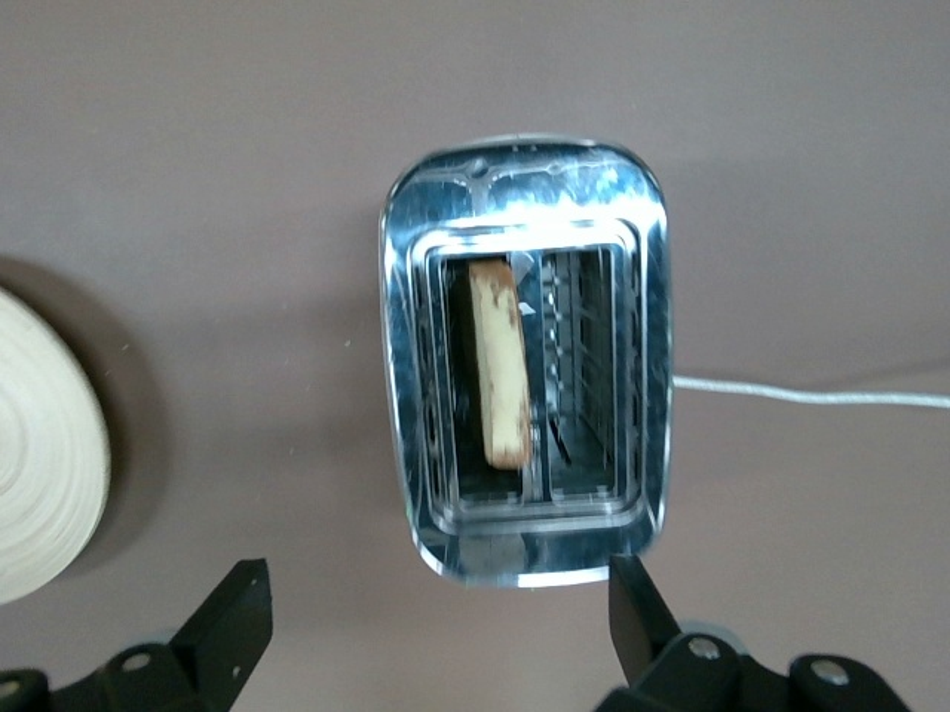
* **the toaster width across:** 15.3 cm
* **the toaster camera range:** 32.5 cm
* **the toaster max extent:** 24.9 cm
